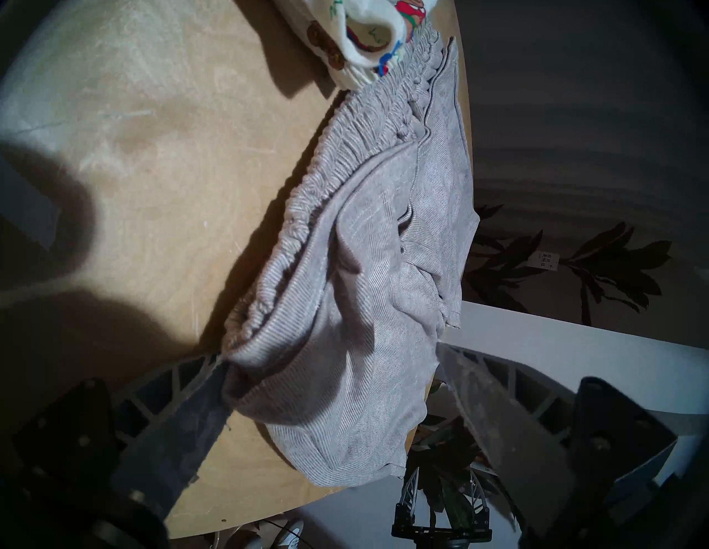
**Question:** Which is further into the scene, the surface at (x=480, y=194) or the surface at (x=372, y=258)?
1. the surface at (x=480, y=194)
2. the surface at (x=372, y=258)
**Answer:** 1

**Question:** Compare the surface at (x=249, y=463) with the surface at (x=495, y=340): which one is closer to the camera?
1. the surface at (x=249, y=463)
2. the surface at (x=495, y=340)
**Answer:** 1

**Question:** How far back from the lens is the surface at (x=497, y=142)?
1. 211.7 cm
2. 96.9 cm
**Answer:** 2

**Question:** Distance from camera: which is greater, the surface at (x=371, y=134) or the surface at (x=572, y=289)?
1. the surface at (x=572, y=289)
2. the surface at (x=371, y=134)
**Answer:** 1

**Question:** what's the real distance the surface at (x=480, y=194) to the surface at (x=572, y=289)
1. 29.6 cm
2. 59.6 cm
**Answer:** 2

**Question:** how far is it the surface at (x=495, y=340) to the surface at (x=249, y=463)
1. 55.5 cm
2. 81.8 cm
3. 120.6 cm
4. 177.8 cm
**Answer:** 2

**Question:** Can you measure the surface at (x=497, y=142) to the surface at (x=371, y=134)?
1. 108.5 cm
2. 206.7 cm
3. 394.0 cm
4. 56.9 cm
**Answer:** 1

